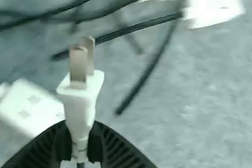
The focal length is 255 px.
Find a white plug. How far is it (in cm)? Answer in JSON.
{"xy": [81, 93], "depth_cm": 8.5}
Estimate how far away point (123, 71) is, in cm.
21.4
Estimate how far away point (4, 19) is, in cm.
19.7
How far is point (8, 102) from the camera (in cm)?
16.8
